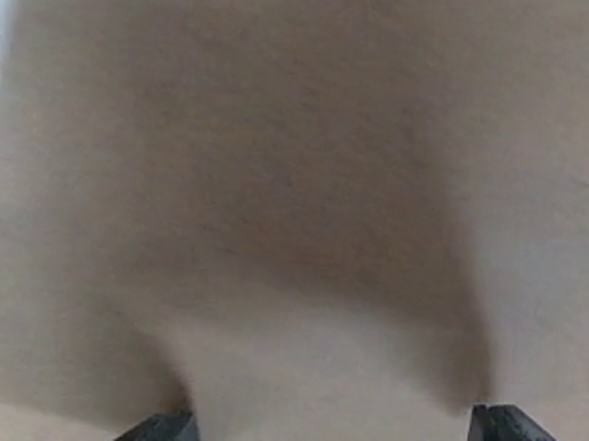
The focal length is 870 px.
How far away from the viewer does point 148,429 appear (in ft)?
0.426

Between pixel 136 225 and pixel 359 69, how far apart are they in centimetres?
4.1

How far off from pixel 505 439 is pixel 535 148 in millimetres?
44

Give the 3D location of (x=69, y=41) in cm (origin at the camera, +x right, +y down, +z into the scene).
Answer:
(-2.9, -2.4, 12.1)

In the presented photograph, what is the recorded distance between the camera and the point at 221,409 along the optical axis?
15.3 centimetres

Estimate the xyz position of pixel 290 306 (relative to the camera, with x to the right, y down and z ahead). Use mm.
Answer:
(0, 14, 143)

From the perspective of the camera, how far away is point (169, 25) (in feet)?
0.394

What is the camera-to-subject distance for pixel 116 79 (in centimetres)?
12.3

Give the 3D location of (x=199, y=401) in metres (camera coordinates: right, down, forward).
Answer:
(-0.016, 0.032, 0.152)

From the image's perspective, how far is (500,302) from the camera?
0.474 feet

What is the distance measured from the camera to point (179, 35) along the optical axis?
0.396ft

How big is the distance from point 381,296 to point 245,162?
0.107 feet

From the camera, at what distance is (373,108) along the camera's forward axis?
127mm

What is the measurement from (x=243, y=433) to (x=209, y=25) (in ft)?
0.242

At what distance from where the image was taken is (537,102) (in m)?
0.127

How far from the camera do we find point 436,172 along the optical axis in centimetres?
13.2

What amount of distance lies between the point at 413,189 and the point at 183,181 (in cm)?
3.5

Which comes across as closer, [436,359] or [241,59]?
[241,59]

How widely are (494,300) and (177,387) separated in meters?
0.056
